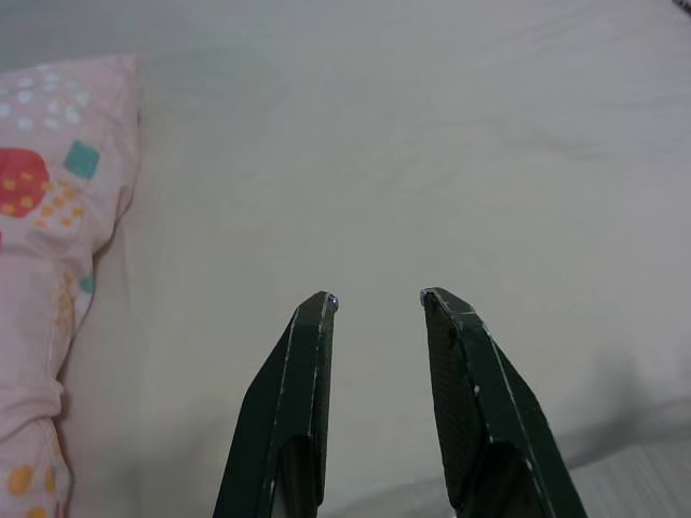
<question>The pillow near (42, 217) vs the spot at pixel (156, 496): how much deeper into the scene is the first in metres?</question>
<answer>0.060</answer>
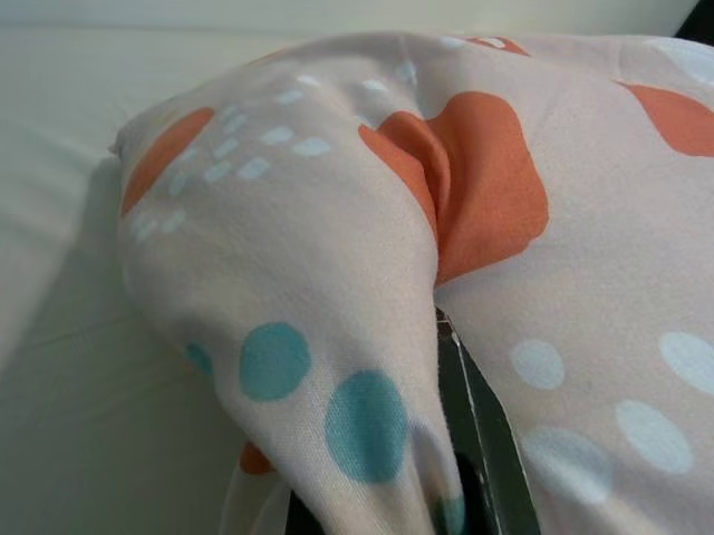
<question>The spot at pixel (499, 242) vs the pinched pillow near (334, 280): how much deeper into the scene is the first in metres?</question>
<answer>0.031</answer>
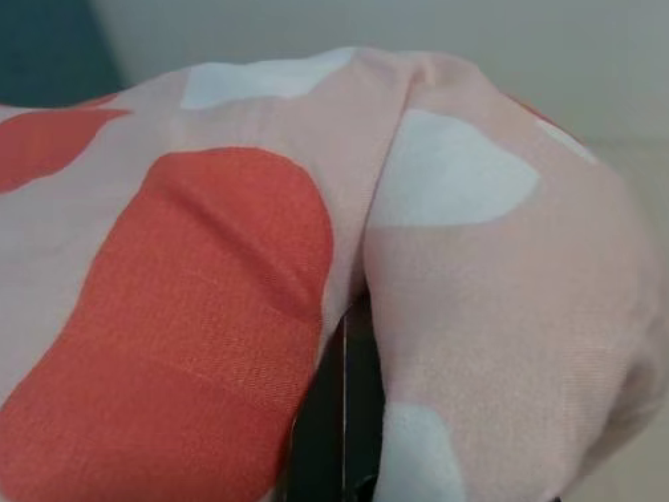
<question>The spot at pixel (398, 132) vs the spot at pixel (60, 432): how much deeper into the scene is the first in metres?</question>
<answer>0.045</answer>
